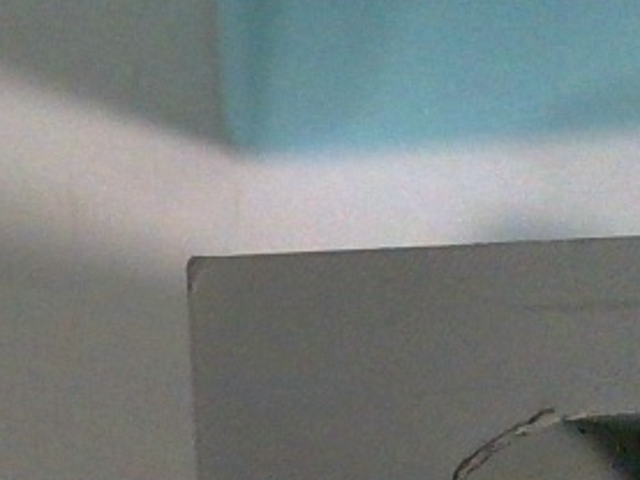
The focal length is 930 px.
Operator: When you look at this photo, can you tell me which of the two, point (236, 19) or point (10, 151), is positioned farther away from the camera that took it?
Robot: Of the two, point (236, 19) and point (10, 151), the farther is point (10, 151).
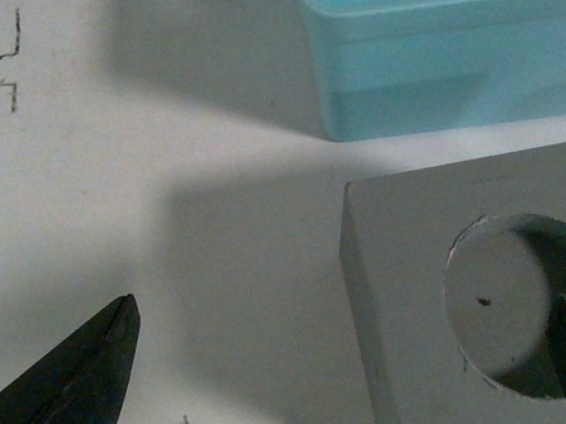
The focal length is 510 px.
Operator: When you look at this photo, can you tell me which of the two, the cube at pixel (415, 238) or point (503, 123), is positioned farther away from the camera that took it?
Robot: Of the two, the cube at pixel (415, 238) and point (503, 123), the farther is point (503, 123).
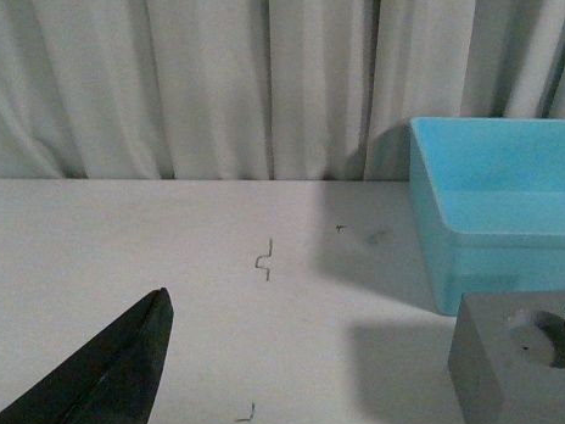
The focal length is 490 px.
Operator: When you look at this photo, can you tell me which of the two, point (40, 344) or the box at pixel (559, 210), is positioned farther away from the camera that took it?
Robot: Of the two, point (40, 344) and the box at pixel (559, 210), the farther is the box at pixel (559, 210).
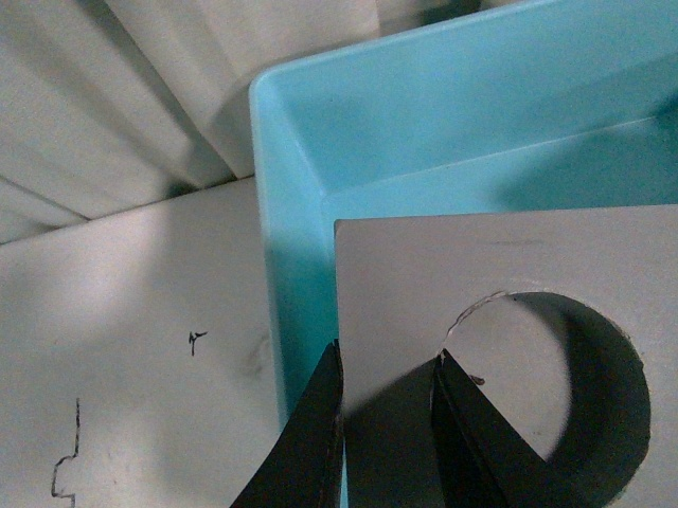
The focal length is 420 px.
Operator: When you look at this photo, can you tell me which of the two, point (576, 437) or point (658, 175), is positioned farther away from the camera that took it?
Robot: Of the two, point (576, 437) and point (658, 175), the farther is point (658, 175).
